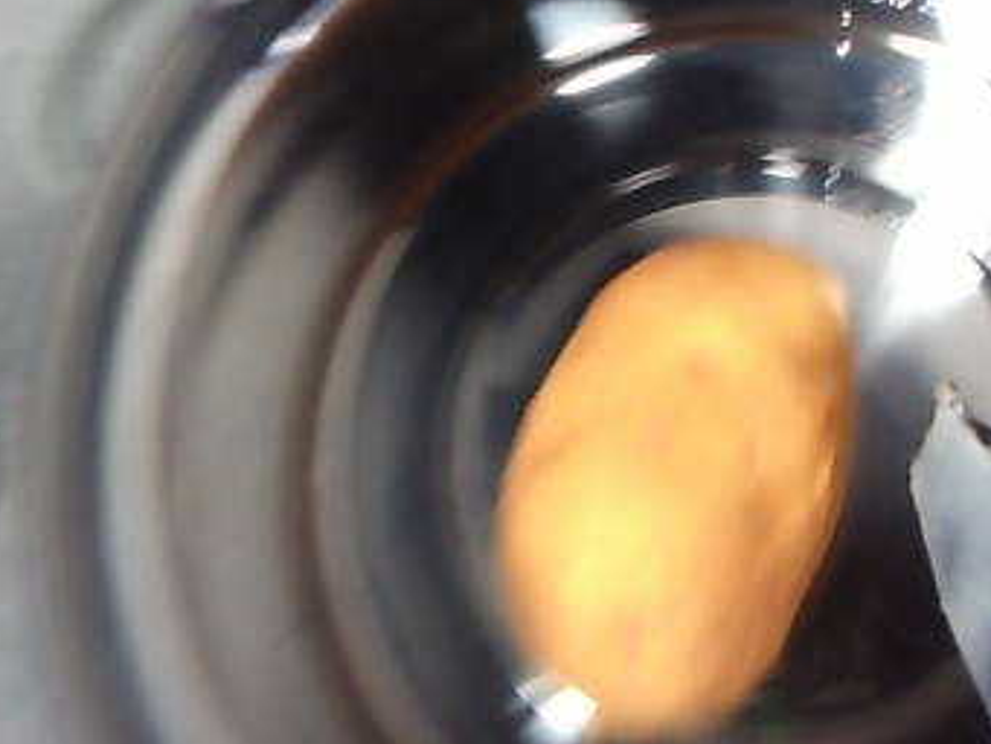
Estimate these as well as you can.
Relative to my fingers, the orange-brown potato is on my right.
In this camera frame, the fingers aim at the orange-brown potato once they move down.
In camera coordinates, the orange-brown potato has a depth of 225 millimetres.
